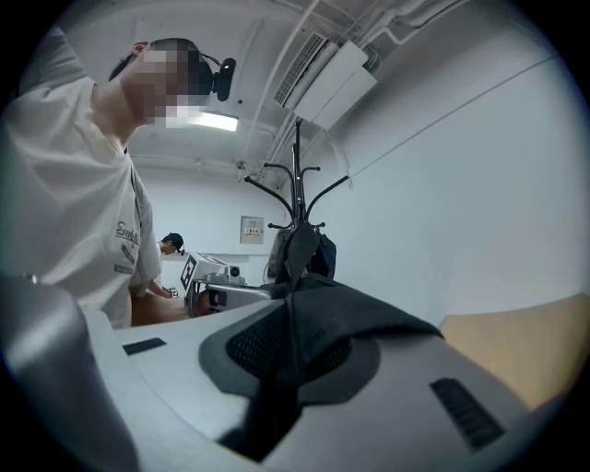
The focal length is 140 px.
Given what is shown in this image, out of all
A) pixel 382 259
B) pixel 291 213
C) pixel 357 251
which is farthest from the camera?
pixel 357 251

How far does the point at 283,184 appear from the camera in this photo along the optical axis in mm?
2961

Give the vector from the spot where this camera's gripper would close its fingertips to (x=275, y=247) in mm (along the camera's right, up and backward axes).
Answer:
(-58, 9, -321)

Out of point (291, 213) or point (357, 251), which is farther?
point (357, 251)

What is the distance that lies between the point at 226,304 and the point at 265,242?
2.597 meters

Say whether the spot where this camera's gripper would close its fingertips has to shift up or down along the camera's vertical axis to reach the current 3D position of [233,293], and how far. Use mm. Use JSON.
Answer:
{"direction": "down", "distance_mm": 25}

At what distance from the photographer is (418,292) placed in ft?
2.602

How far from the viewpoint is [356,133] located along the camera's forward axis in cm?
132.1

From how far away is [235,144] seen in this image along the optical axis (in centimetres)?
200.4

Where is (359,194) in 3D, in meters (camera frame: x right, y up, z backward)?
(0.648, 0.397, -1.342)

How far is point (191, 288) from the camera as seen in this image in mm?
183

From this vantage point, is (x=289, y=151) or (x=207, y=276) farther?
(x=289, y=151)

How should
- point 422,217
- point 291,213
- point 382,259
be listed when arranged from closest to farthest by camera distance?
point 291,213, point 422,217, point 382,259

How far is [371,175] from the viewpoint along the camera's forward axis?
121.0 cm

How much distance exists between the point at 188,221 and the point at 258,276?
1596 mm

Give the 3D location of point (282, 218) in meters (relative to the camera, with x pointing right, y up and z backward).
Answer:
(-0.295, 0.312, -2.978)

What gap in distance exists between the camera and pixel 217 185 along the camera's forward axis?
241.7cm

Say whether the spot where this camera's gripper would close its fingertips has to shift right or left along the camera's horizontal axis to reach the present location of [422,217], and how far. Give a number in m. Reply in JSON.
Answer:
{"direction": "right", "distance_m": 0.940}

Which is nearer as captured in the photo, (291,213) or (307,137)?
(291,213)

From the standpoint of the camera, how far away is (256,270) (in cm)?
252.0

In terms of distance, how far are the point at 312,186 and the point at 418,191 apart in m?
1.445

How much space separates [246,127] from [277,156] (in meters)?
0.673

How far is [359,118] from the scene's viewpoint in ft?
4.121

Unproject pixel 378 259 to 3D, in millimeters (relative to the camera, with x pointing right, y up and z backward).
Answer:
(734, -234, -1132)

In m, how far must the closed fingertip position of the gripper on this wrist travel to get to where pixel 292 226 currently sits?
0.391

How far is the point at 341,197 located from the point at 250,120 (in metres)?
1.714

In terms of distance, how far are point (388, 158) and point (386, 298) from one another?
4.062 ft
